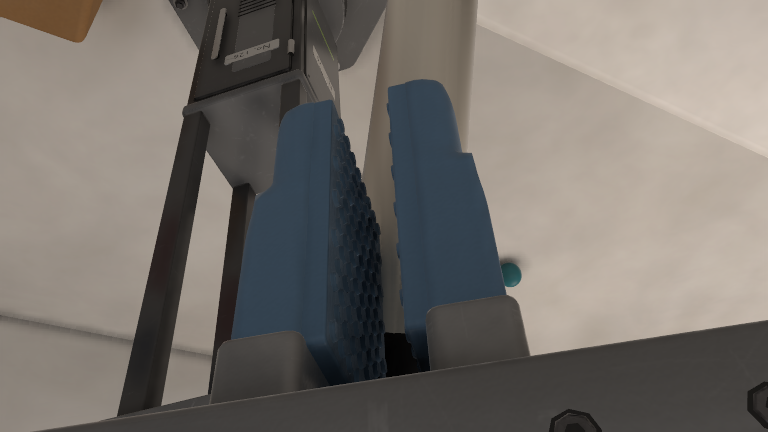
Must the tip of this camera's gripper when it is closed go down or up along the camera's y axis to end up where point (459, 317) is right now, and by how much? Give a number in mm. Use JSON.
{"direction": "down", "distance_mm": 22}

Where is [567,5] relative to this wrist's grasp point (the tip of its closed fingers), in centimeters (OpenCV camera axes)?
(13.7, -14.7, 35.1)

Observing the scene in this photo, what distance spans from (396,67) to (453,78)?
0.048ft

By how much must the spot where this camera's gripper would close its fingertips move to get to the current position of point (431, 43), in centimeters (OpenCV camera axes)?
(1.2, -3.4, 3.4)

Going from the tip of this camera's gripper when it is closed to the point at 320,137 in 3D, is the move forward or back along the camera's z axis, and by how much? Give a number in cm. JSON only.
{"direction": "back", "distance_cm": 2.0}

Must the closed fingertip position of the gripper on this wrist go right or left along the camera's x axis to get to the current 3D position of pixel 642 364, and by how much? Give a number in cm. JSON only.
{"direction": "right", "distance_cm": 2.5}

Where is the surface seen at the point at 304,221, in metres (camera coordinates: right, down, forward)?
(-0.012, 0.001, 0.097)

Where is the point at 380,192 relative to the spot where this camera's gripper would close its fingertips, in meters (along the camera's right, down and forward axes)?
(-0.001, 0.005, 0.019)

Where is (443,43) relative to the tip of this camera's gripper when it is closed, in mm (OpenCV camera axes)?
(15, -34, 35)

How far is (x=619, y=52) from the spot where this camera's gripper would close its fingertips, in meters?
0.445

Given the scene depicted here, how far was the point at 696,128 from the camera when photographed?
5.034ft

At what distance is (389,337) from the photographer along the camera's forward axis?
13.3cm

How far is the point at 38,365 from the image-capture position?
178.7 cm

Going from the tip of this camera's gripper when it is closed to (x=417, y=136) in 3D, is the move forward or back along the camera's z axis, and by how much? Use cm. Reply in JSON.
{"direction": "back", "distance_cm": 2.7}

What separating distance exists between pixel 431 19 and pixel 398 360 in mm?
89

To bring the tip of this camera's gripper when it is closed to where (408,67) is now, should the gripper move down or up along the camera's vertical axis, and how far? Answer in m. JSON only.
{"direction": "up", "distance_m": 0.027}

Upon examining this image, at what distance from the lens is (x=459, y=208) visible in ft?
0.299

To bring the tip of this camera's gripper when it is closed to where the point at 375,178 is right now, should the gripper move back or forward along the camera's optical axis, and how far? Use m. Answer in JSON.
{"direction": "forward", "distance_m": 0.023}

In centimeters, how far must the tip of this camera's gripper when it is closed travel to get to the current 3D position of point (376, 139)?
3.0
